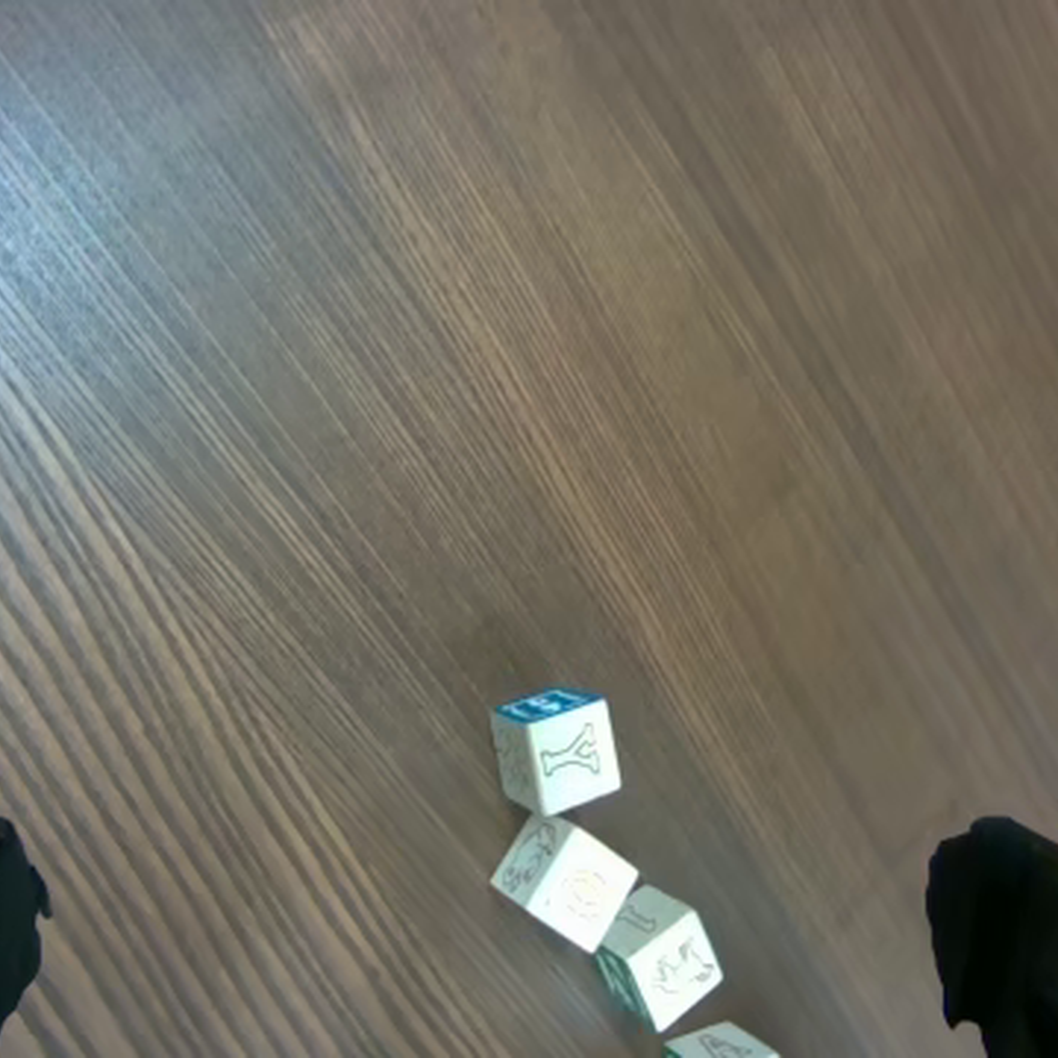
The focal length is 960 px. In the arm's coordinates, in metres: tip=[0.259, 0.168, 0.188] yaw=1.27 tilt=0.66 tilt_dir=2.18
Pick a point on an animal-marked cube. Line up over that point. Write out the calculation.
Animal-marked cube: pixel (551, 733)
Where the gripper would land: (198, 673)
Offset right in the picture ≈ 0.101 m
Offset up in the picture ≈ -0.020 m
Picture right, in the arm's axes = (cos(yaw), sin(yaw)) = (cos(1.27), sin(1.27)) = (0.296, 0.955)
Picture up, in the arm's axes = (-sin(yaw), cos(yaw)) = (-0.955, 0.296)
Move = offset right · picture right + offset up · picture up = 0.101 · (0.296, 0.955) + (-0.020) · (-0.955, 0.296) = (0.049, 0.091) m
Goal = tip + move = (0.259, 0.168) + (0.049, 0.091) = (0.308, 0.259) m
Distance to move = √(0.049² + 0.091²) = 0.103 m
Lined up to begin with (within 0.02 m)? 0.103 ≥ 0.02, so no
